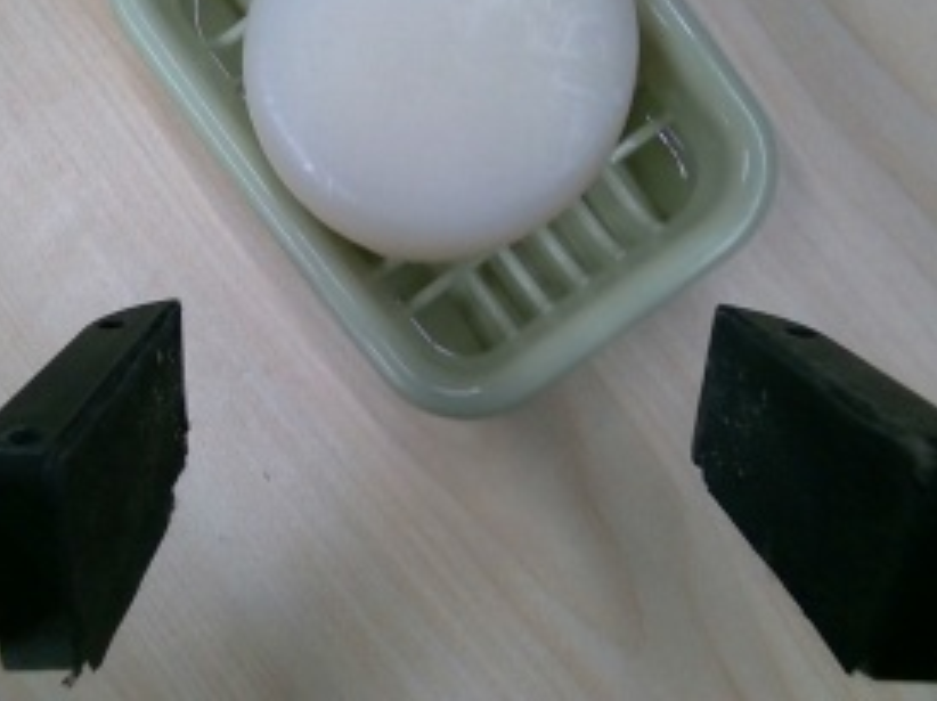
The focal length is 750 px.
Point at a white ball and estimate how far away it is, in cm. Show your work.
Position in the image: (442, 39)
Endpoints: (244, 70), (634, 70)
Size in the image = 634 - 244 = 390 px
Real size ~ 6.3 cm
Distance = focal length * real size / size in the image = 750 * 6.3 / 390 = 12.1 cm
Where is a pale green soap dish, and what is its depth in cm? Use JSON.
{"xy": [473, 329], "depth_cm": 15.7}
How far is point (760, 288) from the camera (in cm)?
16.5
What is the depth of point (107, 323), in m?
0.090
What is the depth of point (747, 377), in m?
0.087
